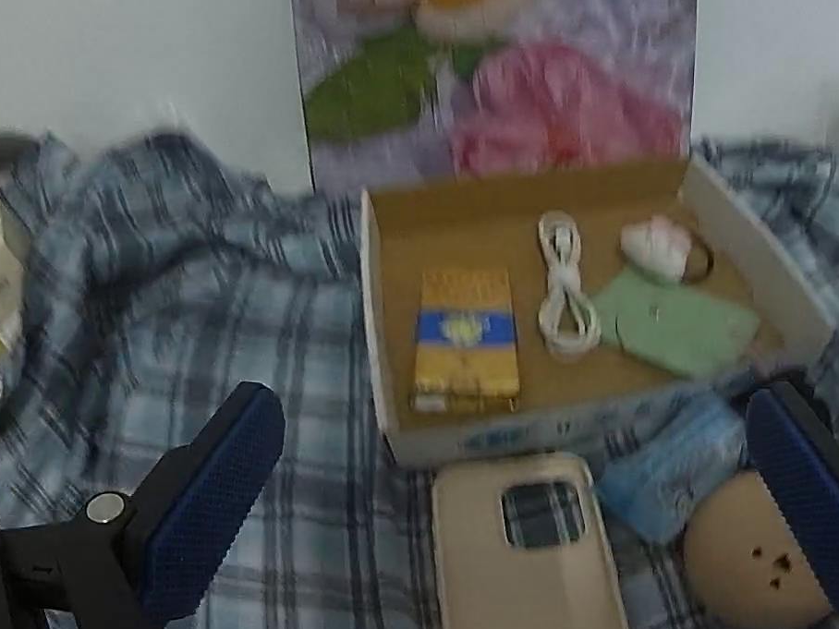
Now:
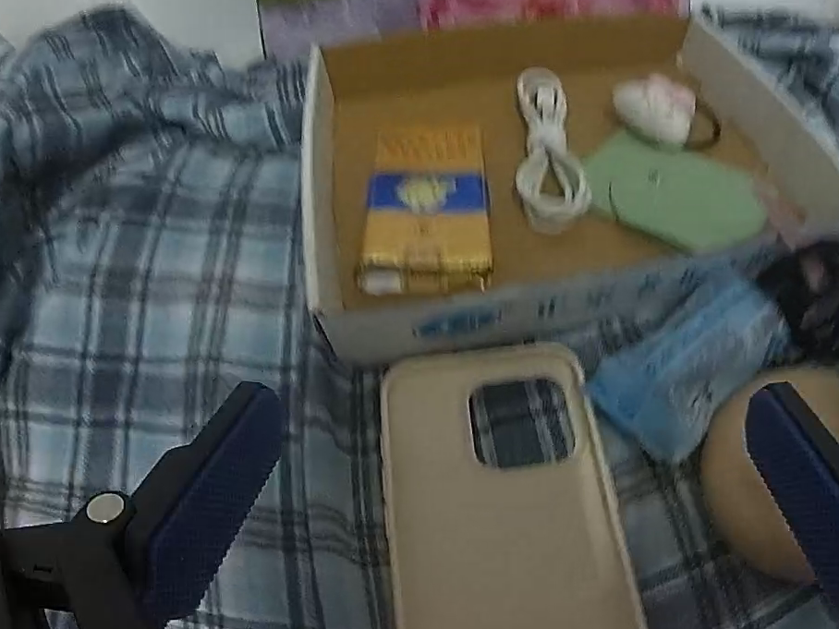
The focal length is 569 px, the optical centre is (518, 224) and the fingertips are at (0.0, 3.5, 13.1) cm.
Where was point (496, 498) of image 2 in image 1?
[523, 570]
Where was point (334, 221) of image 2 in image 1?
[387, 349]
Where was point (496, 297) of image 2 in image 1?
[524, 418]
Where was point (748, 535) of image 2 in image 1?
[722, 597]
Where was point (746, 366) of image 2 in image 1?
[721, 470]
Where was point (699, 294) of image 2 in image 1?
[684, 414]
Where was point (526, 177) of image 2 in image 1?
[546, 315]
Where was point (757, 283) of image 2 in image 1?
[731, 404]
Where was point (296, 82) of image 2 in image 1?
[345, 217]
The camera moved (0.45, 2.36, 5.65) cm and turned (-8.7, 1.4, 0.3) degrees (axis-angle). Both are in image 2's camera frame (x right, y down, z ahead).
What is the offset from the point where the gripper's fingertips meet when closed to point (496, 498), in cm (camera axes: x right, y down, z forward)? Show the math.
Same point in image 1: (523, 570)
Lens distortion: too large to triangulate
Depth by eye ≈ 17.0 cm
Right of the camera ≈ -0.7 cm
Down from the camera ≈ 9.0 cm
From the fingertips = (right, down, depth) - fingertips = (-0.7, 9.0, 17.0) - (0.0, 3.5, 13.1) = (-0.7, 5.5, 3.9) cm
If I closed now, would that point be between the fingertips? no
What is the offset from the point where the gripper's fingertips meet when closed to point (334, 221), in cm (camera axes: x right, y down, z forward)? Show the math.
Same point in image 1: (387, 349)
Lens distortion: small
Without the rotation = (387, 349) rotated by (8.7, -1.4, -0.3) degrees = (376, 262)
Disparity in x = 376 - 334 = 42 px
Pixels from centre = 376 - 518 = -142 px
Depth = (focal length · move right - pixels from centre · move ahead) / disparity = (569 · 0.45 - (-142) · 5.65) / 42 = (256.05 - (-802.3)) / 42 = 1058.35 / 42 = 25.2 cm
Right of the camera ≈ -8.5 cm
Down from the camera ≈ -0.1 cm
From the fingertips = (right, down, depth) - fingertips = (-8.5, -0.1, 25.2) - (0.0, 3.5, 13.1) = (-8.5, -3.6, 12.1) cm
If I closed now, would that point be between the fingertips? no
